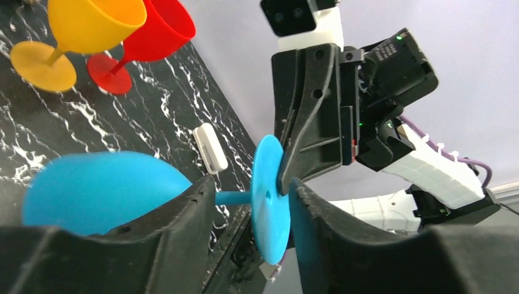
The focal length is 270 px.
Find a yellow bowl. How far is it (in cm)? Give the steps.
Pixel: (92, 24)
Opposite edges: (50, 26), (139, 26)
Size in pixels = 139 − 50 = 89 px
True size ≈ 9.4 cm
Distance from the camera = focal length × true size / size in pixels = 270 × 9.4 / 89 = 28.5 cm
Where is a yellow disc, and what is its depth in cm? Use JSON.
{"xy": [52, 78], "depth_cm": 36.1}
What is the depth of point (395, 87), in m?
0.265
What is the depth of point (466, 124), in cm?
62.7
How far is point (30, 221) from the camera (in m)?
0.180
